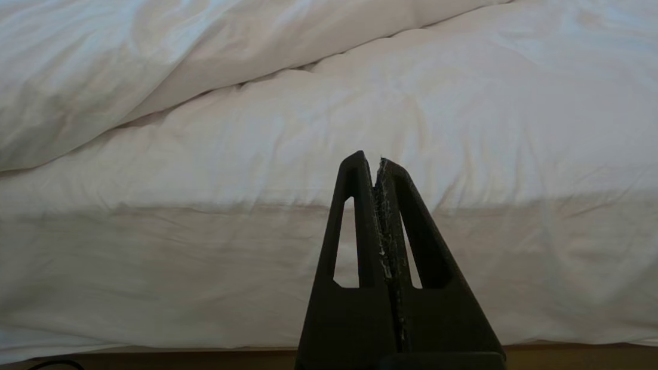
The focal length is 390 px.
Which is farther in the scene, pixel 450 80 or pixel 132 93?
pixel 450 80

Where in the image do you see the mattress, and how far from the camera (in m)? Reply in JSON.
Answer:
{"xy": [501, 240], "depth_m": 0.361}

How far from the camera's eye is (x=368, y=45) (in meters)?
0.496

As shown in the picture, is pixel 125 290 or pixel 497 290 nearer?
pixel 497 290

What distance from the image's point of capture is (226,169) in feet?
1.206

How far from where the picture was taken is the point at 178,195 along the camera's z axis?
0.365 metres

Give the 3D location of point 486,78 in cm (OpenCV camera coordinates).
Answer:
(18.0, -12.2, 43.8)

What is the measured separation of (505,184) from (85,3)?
1.432 feet

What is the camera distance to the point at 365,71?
45.2cm

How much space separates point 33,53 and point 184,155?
0.146 m

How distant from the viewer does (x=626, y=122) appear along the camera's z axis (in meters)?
0.378

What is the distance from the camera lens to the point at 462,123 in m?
0.384

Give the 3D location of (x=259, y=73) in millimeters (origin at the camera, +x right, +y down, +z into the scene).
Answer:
(-75, -121, 425)

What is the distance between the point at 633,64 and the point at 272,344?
0.542m

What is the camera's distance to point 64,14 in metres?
0.371

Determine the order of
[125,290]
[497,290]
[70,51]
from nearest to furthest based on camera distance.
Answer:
[70,51]
[497,290]
[125,290]

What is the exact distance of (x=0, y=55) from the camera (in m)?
0.335

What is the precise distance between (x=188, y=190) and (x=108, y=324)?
0.223 m
